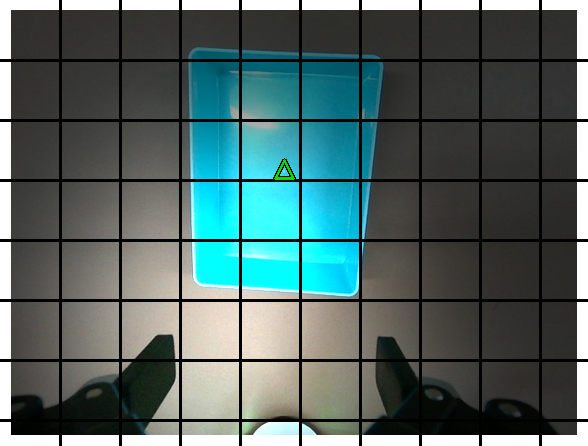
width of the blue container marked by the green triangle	0.25 m.
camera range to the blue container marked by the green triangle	0.55 m.
